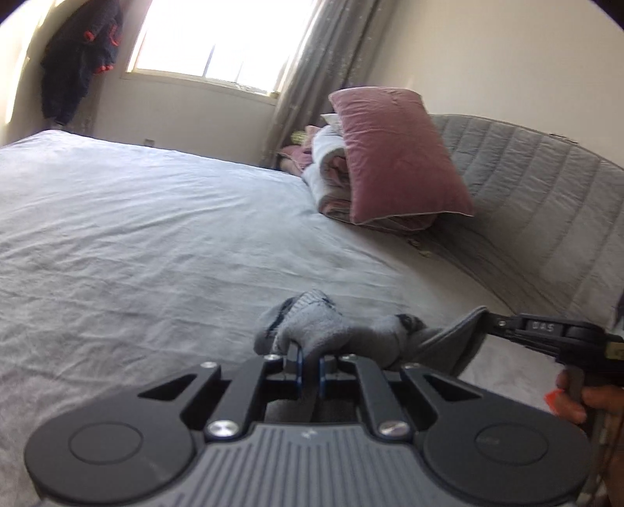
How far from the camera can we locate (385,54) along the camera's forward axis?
196.3cm

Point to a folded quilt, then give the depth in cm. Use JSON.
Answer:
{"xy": [328, 176], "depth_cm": 102.5}

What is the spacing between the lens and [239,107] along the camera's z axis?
2.101 metres

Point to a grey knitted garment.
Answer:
(312, 324)

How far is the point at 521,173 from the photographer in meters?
0.823

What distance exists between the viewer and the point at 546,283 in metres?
0.652

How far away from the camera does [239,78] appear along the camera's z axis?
209.8cm

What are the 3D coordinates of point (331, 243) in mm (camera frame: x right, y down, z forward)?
(59, -83, 770)

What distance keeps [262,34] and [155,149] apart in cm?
168.6

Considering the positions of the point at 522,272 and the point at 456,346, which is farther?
the point at 522,272

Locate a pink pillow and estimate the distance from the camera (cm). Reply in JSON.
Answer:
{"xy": [394, 156], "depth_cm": 83.7}

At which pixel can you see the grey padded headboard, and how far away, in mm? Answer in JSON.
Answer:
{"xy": [546, 187], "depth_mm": 723}

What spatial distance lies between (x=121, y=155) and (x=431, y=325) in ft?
4.169

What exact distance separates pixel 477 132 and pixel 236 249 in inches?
46.48

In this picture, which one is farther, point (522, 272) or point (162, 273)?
point (522, 272)

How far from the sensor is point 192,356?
0.992 ft

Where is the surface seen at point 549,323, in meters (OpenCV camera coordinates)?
(0.192, 0.038, 0.171)

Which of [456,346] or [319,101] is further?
[319,101]

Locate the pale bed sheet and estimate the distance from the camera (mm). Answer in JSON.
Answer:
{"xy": [156, 234], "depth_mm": 515}

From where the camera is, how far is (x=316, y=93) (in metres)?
2.075

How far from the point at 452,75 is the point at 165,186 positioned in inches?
64.70

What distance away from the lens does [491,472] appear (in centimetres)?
4.0
